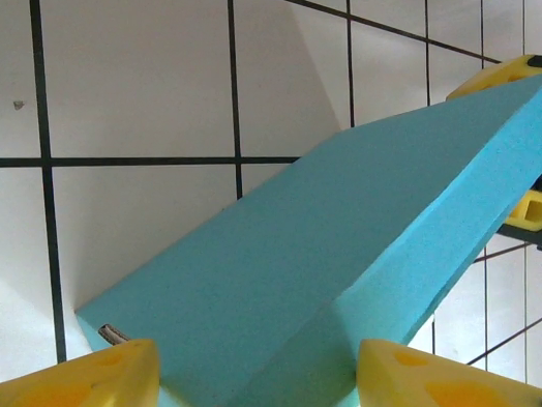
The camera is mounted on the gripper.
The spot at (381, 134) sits 227mm from the camera.
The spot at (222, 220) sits 211mm from the camera.
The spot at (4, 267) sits 161mm from the camera.
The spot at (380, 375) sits 79mm from the camera.
